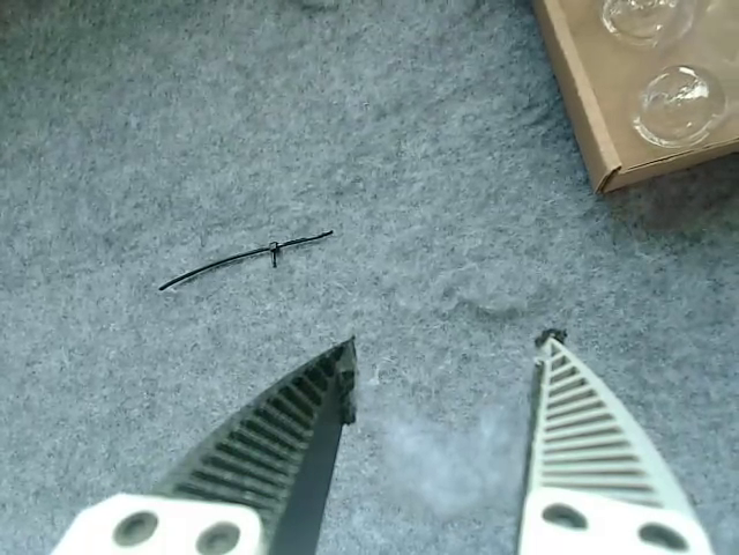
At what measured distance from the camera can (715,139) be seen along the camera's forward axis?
0.23 metres

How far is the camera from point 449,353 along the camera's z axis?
10.11 inches

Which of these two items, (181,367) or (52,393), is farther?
(52,393)

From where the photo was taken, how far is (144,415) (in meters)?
0.31

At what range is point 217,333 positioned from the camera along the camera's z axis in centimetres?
29.5

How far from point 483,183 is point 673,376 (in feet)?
0.40

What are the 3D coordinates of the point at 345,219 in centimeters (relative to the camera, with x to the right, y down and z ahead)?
(-1.2, -3.1, 27.5)

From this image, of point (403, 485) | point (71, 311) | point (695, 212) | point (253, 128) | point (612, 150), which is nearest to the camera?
point (612, 150)

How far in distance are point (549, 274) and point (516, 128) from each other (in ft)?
0.24

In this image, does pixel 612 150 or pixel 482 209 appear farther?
pixel 482 209

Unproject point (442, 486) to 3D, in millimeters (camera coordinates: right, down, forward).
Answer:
(36, 102, 255)

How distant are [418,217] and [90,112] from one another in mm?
221

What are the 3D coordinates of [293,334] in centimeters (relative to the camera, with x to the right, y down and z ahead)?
(-4.1, 3.1, 28.1)

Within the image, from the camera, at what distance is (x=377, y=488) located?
0.26 metres

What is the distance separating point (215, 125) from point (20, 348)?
0.634 feet

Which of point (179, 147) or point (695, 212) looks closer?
point (695, 212)

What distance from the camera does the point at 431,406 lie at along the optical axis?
0.848 ft

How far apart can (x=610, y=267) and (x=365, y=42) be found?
6.61 inches

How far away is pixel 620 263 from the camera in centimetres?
23.7

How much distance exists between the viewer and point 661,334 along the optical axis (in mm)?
231

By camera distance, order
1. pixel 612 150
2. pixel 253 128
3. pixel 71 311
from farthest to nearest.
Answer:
pixel 71 311 → pixel 253 128 → pixel 612 150

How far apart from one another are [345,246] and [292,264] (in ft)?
0.10

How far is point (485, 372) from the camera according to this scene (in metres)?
0.25
